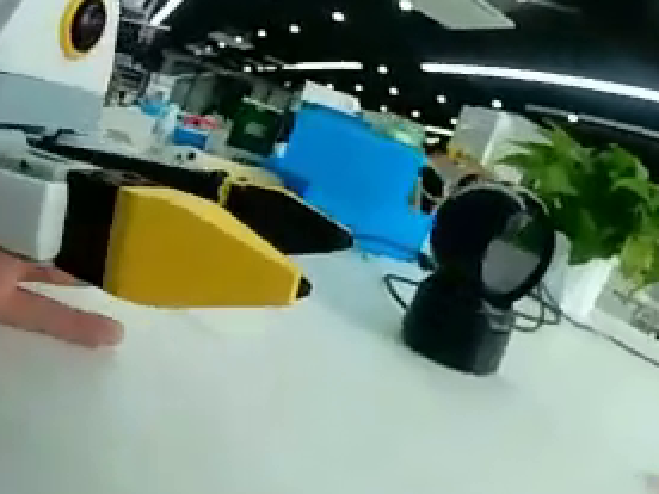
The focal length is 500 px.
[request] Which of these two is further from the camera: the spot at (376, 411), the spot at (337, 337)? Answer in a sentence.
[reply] My answer is the spot at (337, 337).
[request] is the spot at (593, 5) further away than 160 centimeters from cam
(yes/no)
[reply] Yes.
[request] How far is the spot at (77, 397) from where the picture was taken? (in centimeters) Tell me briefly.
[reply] Depth: 18 centimeters.
